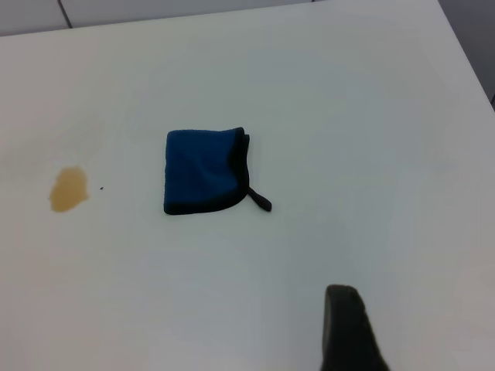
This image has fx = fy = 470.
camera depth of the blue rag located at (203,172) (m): 0.60
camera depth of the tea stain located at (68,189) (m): 0.61
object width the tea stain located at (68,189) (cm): 5
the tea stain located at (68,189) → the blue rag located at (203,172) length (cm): 17
